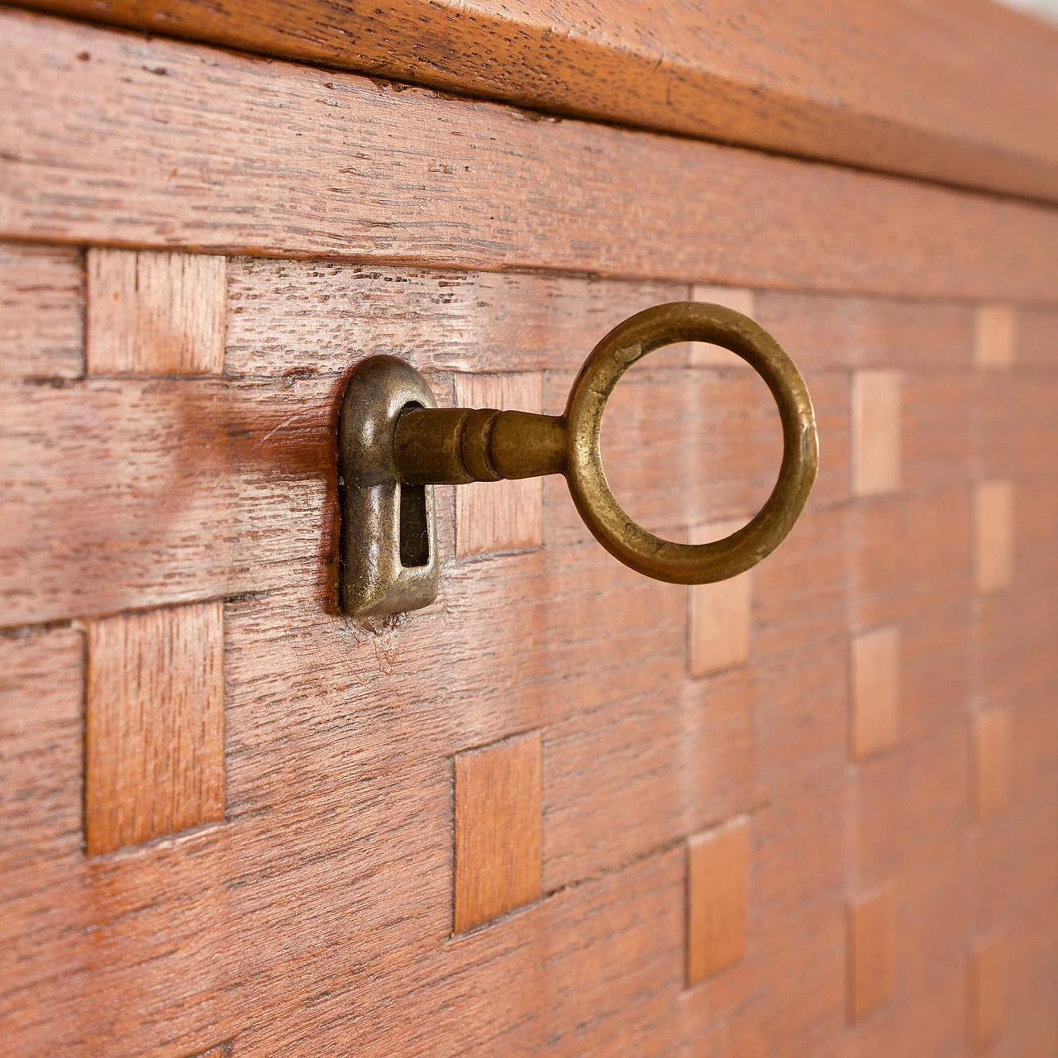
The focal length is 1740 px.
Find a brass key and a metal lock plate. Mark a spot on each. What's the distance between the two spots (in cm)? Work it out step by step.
Brass key: pixel (543, 445), depth ≈ 17.5 cm
Metal lock plate: pixel (383, 498), depth ≈ 18.6 cm
Offset across the image ≈ 1.8 cm
Depth offset = 18.6 - 17.5 = 1.1 cm
Distance = √(offset across the image² + depth offset²) = √(1.8² + 1.1²) = 2.1 cm
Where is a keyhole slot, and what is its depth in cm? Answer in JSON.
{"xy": [414, 526], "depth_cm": 19.1}
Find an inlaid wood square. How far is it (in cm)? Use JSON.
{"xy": [154, 725], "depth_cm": 17.3}
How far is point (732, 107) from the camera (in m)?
0.22
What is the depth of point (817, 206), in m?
0.25
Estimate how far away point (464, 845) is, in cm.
20.2
